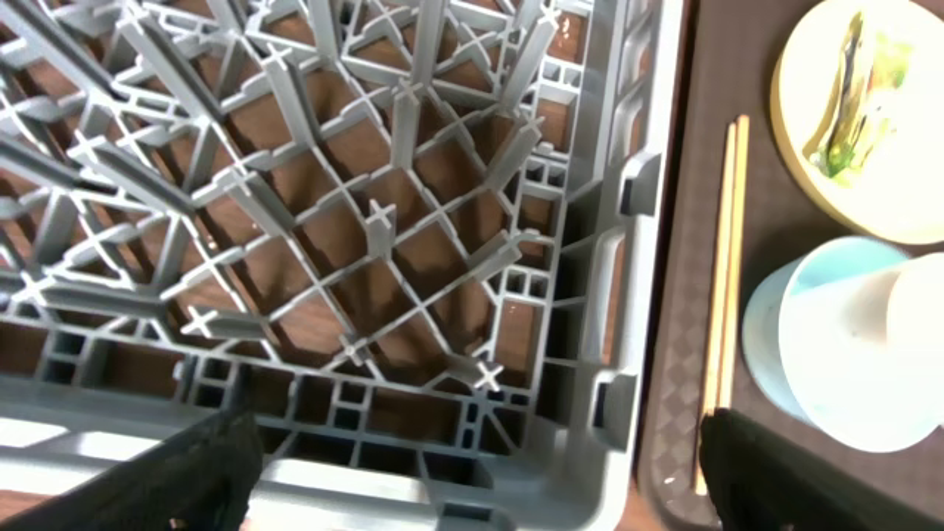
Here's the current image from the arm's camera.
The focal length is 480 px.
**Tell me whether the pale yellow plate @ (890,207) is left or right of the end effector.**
Confirmed: right.

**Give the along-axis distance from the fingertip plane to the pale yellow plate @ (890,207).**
25.1 centimeters more.

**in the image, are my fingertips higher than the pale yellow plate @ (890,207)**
No.

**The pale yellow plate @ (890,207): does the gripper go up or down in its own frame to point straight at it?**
Move the gripper down.

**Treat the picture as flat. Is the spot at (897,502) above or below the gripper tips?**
In the picture, the spot at (897,502) is below the gripper tips.

